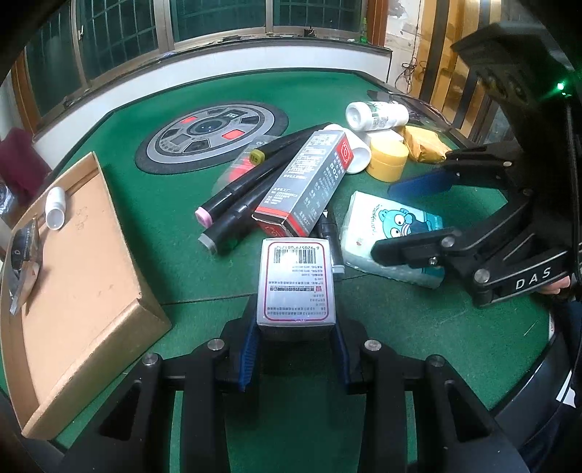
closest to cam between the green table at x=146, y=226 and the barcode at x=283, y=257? The barcode is the nearer one.
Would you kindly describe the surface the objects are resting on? A green, felt-like tabletop.
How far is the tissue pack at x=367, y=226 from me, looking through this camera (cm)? Approximately 14.3cm.
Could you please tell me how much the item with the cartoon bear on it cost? Sorry, the photo can't show that.
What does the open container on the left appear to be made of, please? It appears to be made of cardboard.
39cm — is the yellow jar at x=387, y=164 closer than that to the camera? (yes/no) Yes.
